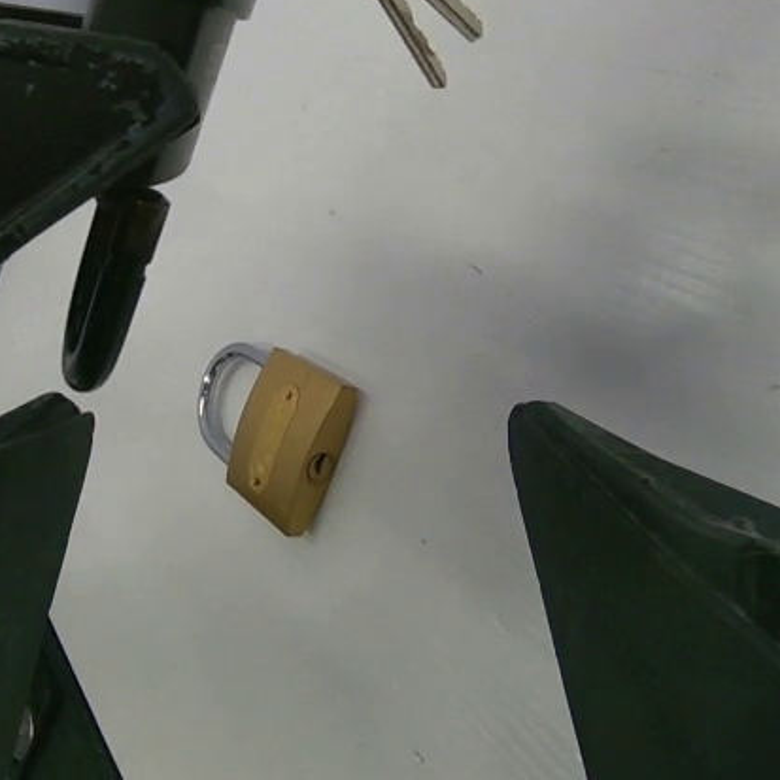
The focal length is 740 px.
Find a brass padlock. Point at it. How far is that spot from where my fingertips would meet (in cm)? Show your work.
Where the fingertips would meet: pixel (296, 414), depth ≈ 14.9 cm
Brass padlock: pixel (282, 457), depth ≈ 30.6 cm
Ahead = object depth - fingertip depth = 30.6 - 14.9 = 15.7 cm
Right of the fingertips ≈ -0.8 cm
Down from the fingertips ≈ 3.8 cm
Total distance = sqrt(ahead^2 + right^2 + down^2) = sqrt(15.7^2 + (-0.8)^2 + 3.8^2) = 16.2 cm
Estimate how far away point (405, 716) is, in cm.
25.4
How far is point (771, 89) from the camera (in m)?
0.210
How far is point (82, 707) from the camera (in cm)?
40.2
